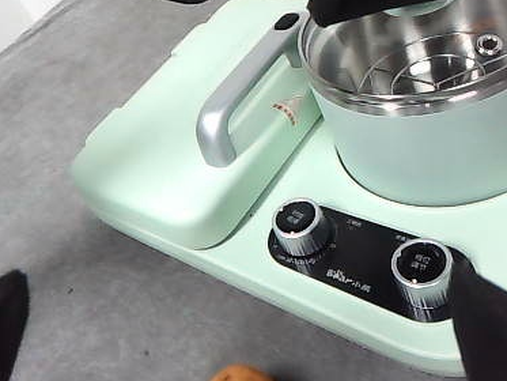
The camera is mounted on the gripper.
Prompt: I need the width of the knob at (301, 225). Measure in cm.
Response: 3.2 cm

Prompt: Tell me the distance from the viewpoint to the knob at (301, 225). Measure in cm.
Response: The knob at (301, 225) sits about 38.2 cm away.

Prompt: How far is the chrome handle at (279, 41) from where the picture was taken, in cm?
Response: It's about 44.5 cm away.

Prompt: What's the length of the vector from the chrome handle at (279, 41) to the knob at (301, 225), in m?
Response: approx 0.140 m

